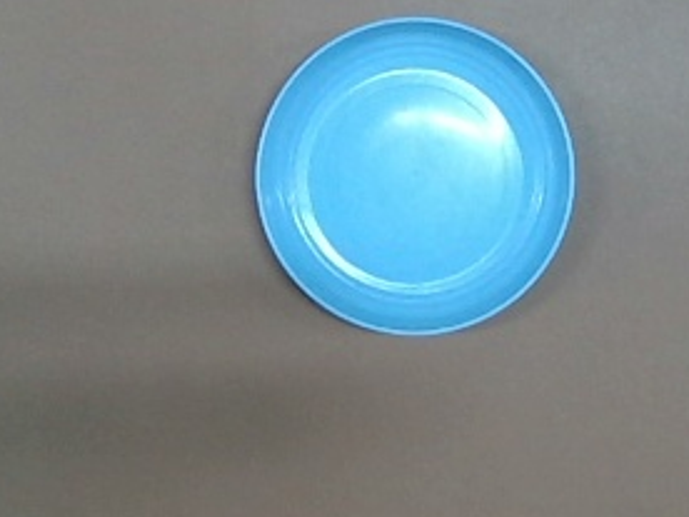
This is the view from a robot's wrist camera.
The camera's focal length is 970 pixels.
Q1. What's the distance from my viewpoint to the spot at x=18, y=41?
A1. approx. 62.7 cm

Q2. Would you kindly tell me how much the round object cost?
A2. Sorry, the photo can't show its price.

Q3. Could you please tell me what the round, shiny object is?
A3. It appears to be a blue plate with a raised rim.

Q4. The spot at x=458, y=28 from the blue plate near x=418, y=173, distance?
A4. approx. 9.5 cm

Q5. Distance of the blue plate near x=418, y=173 from the lens?
A5. approx. 61.5 cm

Q6. What distance is the spot at x=652, y=108 from the camera at?
A6. approx. 60.5 cm

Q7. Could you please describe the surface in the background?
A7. It is a plain, greyish-brown surface with some soft shadows.

